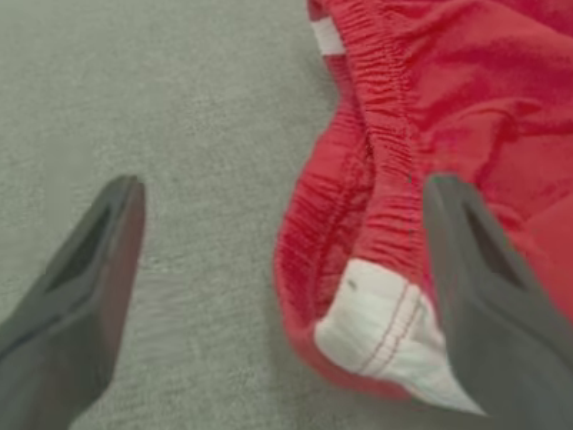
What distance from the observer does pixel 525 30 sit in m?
0.26

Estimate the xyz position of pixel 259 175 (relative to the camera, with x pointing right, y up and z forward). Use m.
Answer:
(-0.010, 0.015, 0.252)

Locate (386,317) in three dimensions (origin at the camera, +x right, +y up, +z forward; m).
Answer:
(0.023, -0.023, 0.159)

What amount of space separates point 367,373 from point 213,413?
50mm

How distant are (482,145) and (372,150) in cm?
3.8

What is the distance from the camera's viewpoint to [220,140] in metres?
0.27

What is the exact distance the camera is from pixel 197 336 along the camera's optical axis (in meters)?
0.21

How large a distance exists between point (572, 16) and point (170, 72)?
168 mm

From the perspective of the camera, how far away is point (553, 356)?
80 mm

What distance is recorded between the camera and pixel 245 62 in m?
0.31

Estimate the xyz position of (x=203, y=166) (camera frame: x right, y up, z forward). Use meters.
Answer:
(-0.031, 0.018, 0.257)

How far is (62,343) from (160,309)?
0.13m

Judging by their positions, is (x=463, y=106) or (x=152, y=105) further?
(x=152, y=105)

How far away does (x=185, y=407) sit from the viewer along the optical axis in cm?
19.0

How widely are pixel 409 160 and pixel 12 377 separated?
170 mm

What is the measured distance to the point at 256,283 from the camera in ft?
0.71

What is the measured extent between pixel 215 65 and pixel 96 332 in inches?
9.51

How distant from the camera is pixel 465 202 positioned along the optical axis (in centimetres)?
10.4

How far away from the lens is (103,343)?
0.09 meters
